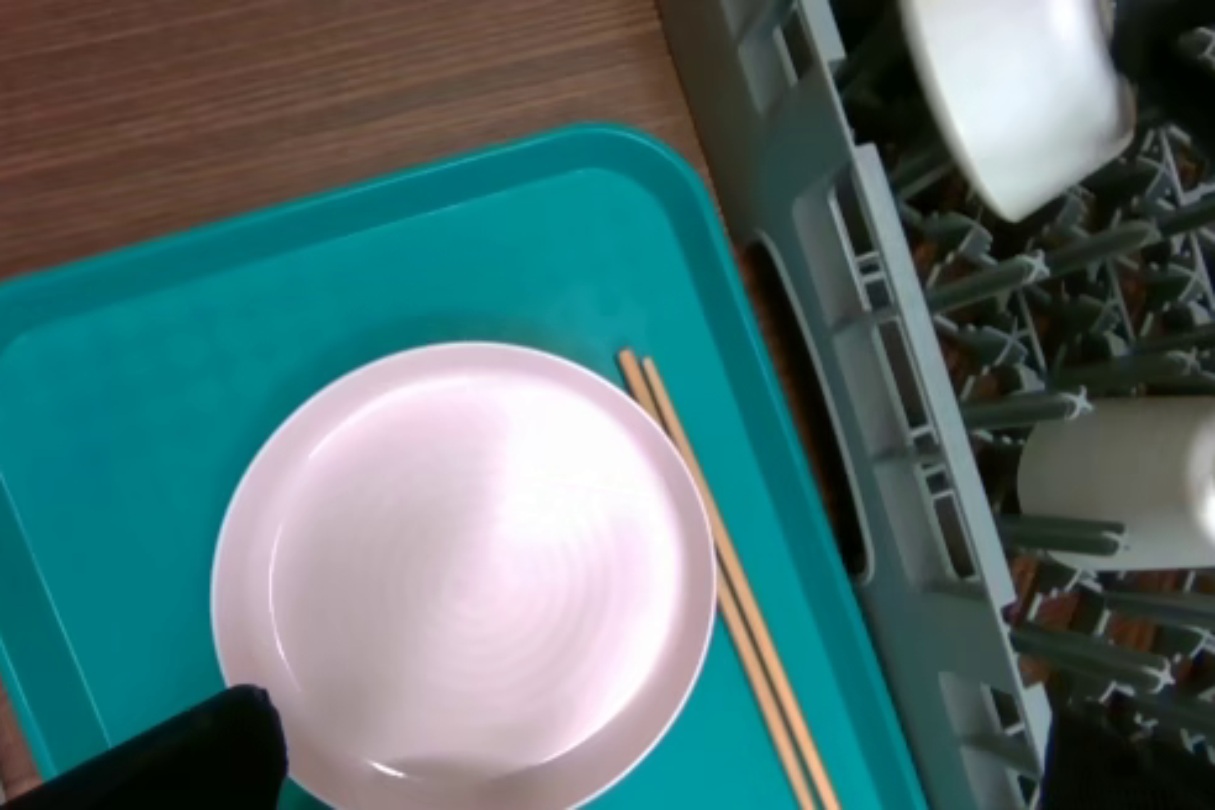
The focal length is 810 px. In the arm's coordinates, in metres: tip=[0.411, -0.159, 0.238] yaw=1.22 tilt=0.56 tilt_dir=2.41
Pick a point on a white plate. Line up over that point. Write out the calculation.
White plate: at (463, 603)
Going straight down, the gripper lands at: (526, 564)
Offset right in the image ~ -0.024 m
Offset up in the image ~ -0.015 m
Image right, in the arm's axes = (cos(yaw), sin(yaw)) = (cos(1.22), sin(1.22)) = (0.344, 0.939)
Image up, in the arm's axes = (-sin(yaw), cos(yaw)) = (-0.939, 0.344)
Move = offset right * image right + offset up * image up = -0.024 * (0.344, 0.939) + (-0.015) * (-0.939, 0.344) = (0.006, -0.028) m
Goal = tip + move = (0.411, -0.159) + (0.006, -0.028) = (0.417, -0.187) m
Distance to move = sqrt(0.006**2 + (-0.028)**2) = 0.029 m
Already lined up (within 0.02 m)? 0.029 >= 0.02, so no
